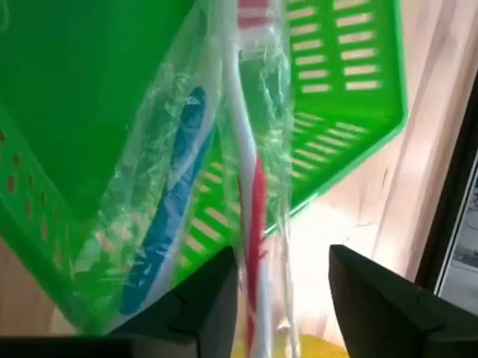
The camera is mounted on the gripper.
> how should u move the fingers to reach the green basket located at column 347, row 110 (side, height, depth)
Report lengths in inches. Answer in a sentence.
Move 1.2 inches to the right, 1.4 inches up and 2.7 inches forward.
